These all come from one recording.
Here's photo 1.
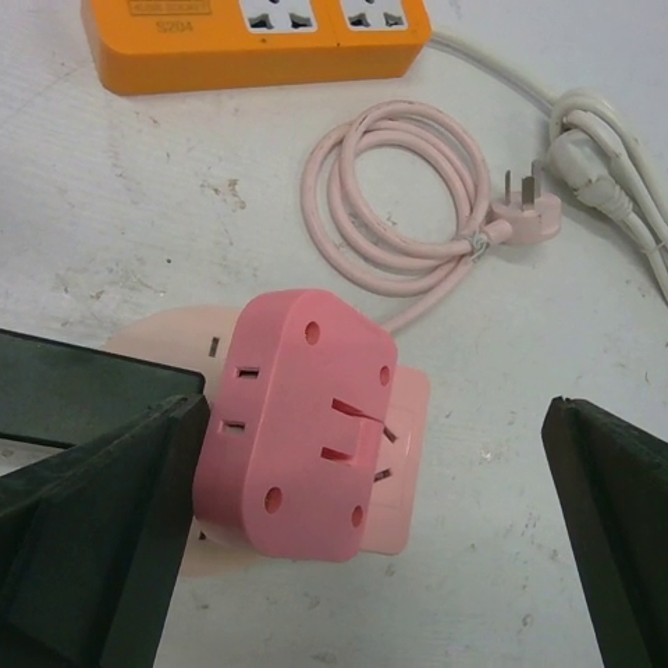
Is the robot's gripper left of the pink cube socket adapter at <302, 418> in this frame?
no
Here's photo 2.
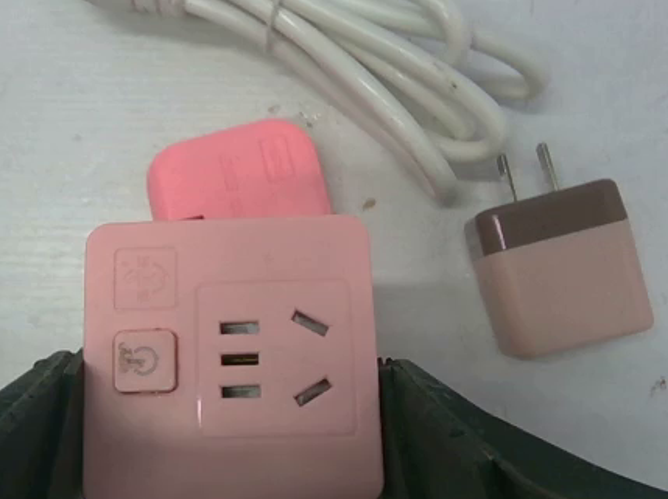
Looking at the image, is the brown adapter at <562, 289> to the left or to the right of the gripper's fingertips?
right
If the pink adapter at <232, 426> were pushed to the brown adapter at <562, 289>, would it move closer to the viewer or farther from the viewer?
farther
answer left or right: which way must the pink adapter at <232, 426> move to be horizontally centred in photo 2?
right
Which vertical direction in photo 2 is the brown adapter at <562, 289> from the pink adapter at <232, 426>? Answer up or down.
up
